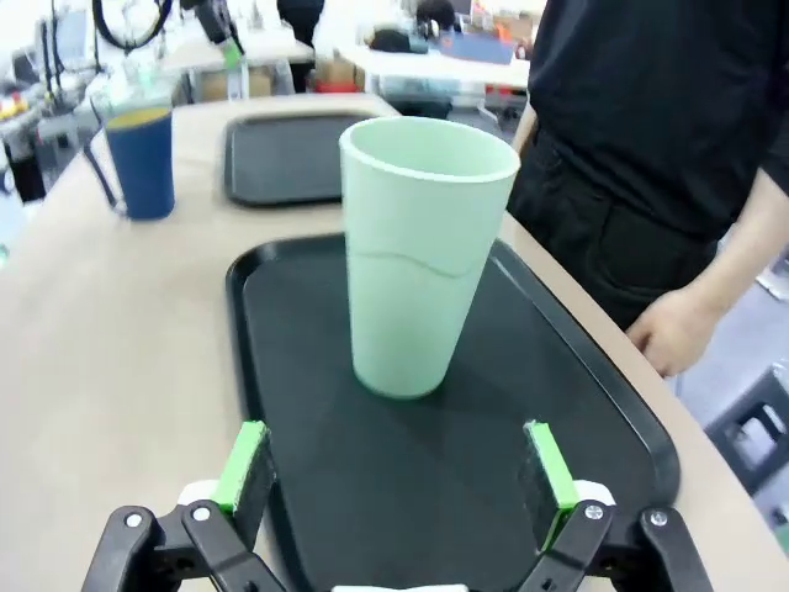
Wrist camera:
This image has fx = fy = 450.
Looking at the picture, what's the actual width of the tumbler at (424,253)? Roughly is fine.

The tumbler at (424,253) is roughly 0.08 metres across.

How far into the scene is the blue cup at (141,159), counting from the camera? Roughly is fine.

The blue cup at (141,159) is at a depth of 0.38 metres.

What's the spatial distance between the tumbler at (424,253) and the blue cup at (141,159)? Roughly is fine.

Going straight from the tumbler at (424,253) to the blue cup at (141,159) covers 0.34 metres.

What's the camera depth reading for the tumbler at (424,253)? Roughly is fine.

As far as I can tell, the tumbler at (424,253) is 0.21 metres from the camera.

